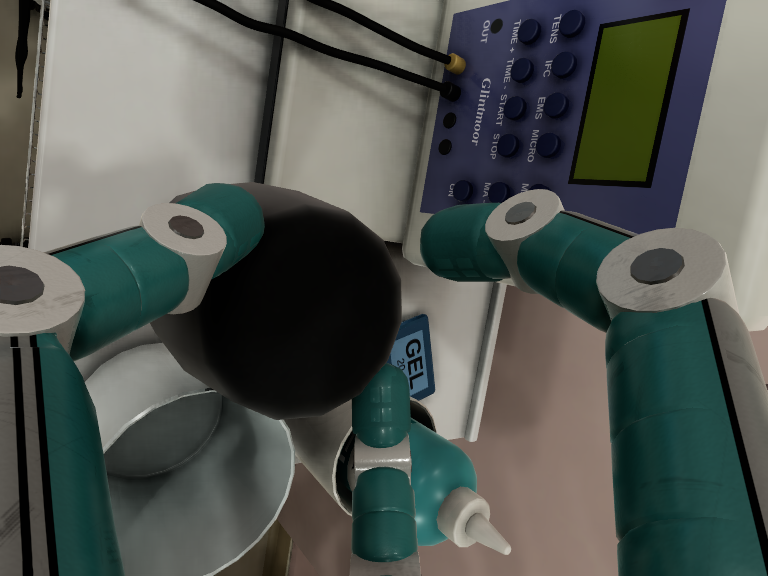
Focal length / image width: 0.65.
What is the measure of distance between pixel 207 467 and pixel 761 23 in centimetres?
34.1

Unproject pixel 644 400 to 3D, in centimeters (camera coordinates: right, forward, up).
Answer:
(3.2, 6.2, -1.4)

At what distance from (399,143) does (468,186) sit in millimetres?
59

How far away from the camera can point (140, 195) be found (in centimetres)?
26.6

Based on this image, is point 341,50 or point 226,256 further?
point 341,50

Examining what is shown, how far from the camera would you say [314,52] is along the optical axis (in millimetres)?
276

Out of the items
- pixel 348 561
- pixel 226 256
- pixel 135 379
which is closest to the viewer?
pixel 226 256

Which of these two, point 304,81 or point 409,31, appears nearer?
point 304,81

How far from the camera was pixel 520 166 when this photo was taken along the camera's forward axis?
0.272 metres

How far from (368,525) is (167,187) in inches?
8.46

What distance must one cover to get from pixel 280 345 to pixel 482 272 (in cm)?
5.5

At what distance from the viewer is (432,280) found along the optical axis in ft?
1.306

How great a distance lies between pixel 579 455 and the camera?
48.6cm

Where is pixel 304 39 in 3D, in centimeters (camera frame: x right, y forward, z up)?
(-4.2, 26.3, 13.0)

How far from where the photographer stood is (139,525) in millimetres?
250

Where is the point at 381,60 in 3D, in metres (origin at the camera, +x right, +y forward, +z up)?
(-0.001, 0.301, 0.136)

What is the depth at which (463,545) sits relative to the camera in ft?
0.753

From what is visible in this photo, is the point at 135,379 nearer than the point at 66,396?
No

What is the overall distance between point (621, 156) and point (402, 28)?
0.510ft

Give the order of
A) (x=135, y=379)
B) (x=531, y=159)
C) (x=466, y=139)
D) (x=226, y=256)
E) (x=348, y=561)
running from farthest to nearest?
(x=348, y=561)
(x=466, y=139)
(x=531, y=159)
(x=135, y=379)
(x=226, y=256)

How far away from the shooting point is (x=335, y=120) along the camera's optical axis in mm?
291

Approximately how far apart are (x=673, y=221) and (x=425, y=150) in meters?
0.154

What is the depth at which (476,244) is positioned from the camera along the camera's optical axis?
0.110 m
